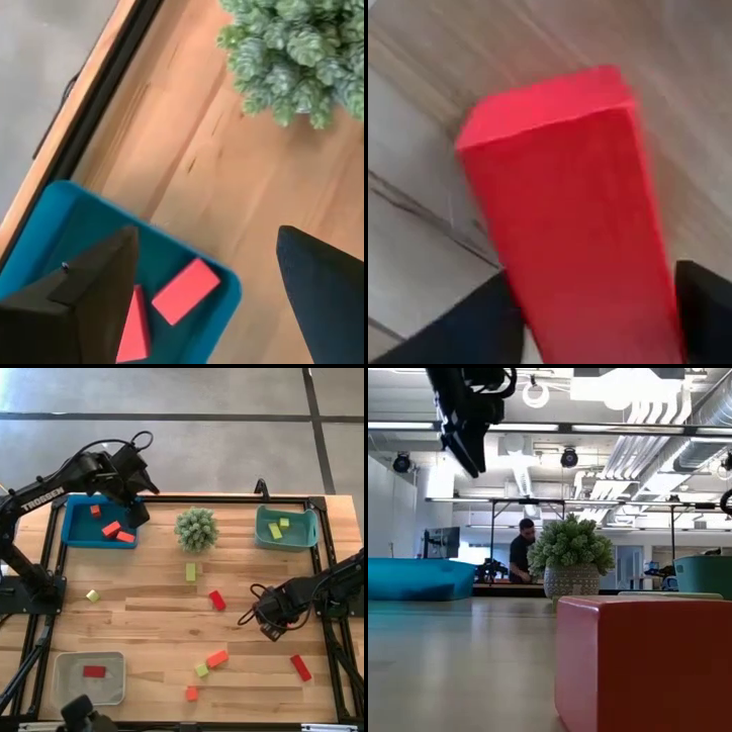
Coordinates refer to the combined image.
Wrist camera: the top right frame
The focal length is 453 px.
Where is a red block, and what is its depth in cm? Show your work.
Pixel: (575, 230)
Opposite edges: (499, 254), (657, 216)
Apparent size = √((657 - 499)² + (254 - 216)²) = 163 px
Real size ≈ 2.7 cm
Depth = focal length · real size / apparent size = 453 · 2.7 / 163 = 7.5 cm
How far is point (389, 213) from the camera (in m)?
0.110
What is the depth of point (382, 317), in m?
0.125
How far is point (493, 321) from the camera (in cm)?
7.5
